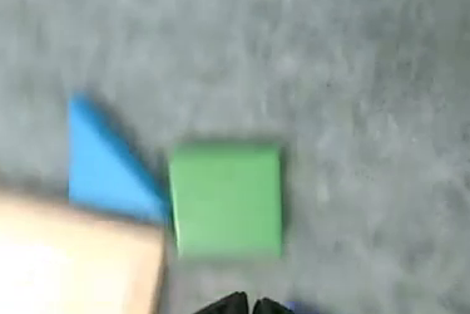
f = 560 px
For the blue triangle to be centred across the width of the image, it must move to the right.
In the photo, the green square appears, relative to the blue triangle, more to the right.
